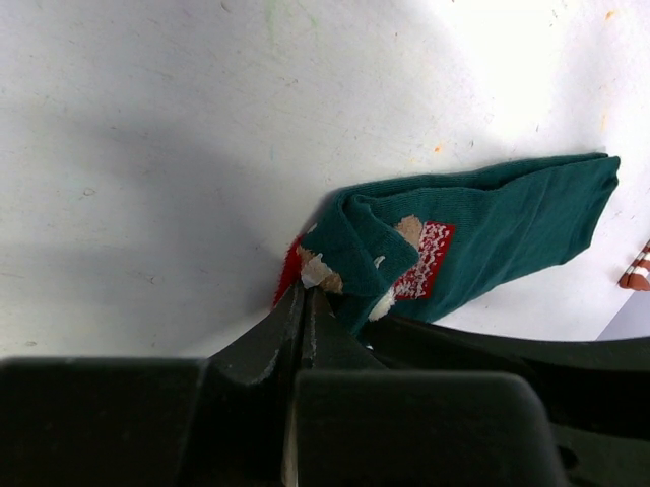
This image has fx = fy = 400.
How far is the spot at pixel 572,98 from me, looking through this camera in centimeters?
About 20.0 centimetres.
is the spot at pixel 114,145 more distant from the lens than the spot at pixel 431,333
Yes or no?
No.
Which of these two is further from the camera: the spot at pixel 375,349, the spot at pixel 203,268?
The spot at pixel 375,349, it's more distant.
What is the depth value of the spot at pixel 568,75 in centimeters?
Looks like 18.7 centimetres.
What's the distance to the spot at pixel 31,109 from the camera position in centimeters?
8.3 centimetres from the camera.
